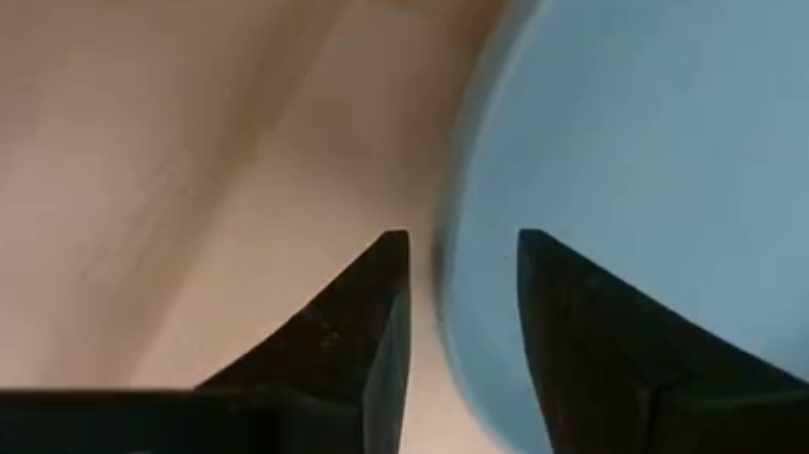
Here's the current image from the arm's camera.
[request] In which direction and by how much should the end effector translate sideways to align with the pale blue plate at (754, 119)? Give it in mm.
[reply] right 62 mm
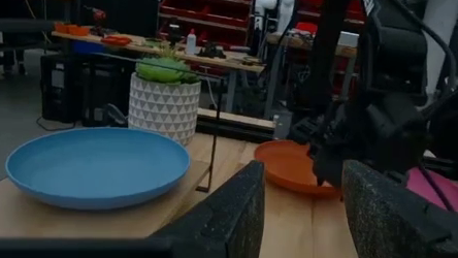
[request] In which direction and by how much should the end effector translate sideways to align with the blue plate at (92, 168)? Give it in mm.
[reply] left 261 mm
